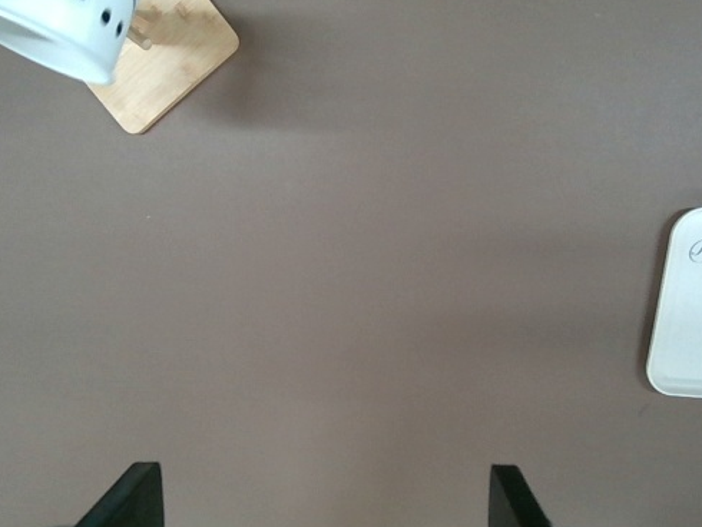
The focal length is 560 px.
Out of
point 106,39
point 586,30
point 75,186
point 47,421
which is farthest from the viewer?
point 47,421

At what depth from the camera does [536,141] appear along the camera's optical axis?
604 millimetres

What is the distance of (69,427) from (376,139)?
20.19 inches

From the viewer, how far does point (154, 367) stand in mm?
667

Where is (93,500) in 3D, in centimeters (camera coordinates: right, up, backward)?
(-33.0, -30.4, -70.1)

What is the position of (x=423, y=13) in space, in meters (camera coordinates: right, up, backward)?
(0.076, 0.262, -0.589)

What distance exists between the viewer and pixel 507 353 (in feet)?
2.113

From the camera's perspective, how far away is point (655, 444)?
654mm

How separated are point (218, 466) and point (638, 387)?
0.519 m

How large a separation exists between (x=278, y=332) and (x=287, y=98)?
265mm

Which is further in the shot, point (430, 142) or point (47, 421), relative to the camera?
point (47, 421)

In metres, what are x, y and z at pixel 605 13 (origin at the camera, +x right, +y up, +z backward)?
(0.265, 0.260, -0.580)

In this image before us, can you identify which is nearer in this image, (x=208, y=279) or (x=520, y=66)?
(x=520, y=66)

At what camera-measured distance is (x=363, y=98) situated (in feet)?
1.987

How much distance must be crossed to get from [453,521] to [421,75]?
0.537 metres

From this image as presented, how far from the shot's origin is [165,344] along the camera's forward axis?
662 mm

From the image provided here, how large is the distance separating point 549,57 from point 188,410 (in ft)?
1.890

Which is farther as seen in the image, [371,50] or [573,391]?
[573,391]

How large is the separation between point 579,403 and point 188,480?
491 mm

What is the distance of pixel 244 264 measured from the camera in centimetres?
64.2

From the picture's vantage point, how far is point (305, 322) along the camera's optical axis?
649 millimetres

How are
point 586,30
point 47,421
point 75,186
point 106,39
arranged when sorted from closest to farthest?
point 106,39 → point 586,30 → point 75,186 → point 47,421

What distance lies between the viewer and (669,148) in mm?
598
